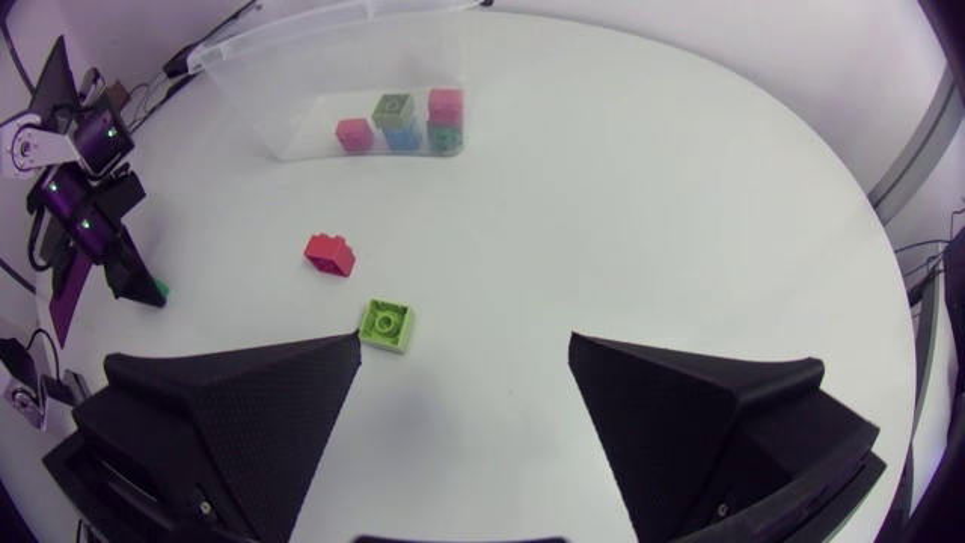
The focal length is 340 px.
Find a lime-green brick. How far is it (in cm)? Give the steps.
Position in the image: (388, 322)
Edge pixels: (380, 347), (392, 303)
Size in pixels = √((392 - 380)² + (347 - 303)²) = 46 px
Real size ≈ 3.4 cm
Distance = focal length × real size / size in pixels = 340 × 3.4 / 46 = 25.1 cm
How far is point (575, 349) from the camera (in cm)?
10.2
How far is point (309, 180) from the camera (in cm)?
33.8
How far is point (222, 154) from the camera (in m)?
0.39
